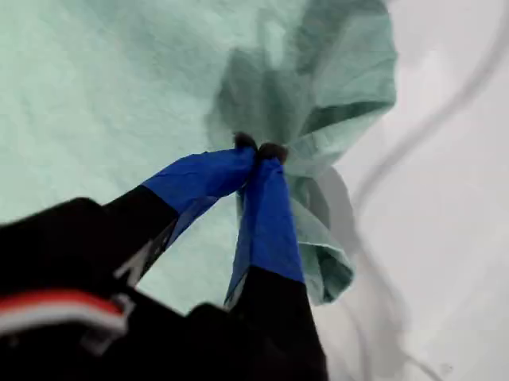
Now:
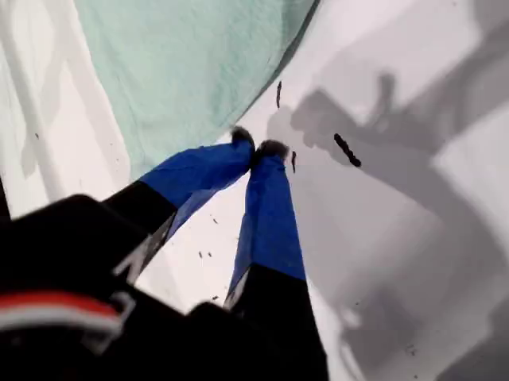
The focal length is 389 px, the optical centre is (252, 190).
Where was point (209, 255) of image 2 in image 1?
out of view
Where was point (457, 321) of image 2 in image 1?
out of view
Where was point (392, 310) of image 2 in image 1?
out of view
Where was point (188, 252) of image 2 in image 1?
out of view
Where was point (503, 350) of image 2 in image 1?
out of view
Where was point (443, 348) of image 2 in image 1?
out of view
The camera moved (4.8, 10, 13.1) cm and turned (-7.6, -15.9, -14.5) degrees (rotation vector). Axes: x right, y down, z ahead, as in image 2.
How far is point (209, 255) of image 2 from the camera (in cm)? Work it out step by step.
Same point in image 1: out of view, so can't triangulate
Depth ≈ 22.7 cm
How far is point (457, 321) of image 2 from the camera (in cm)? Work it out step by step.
Same point in image 1: out of view, so can't triangulate
Depth ≈ 13.5 cm
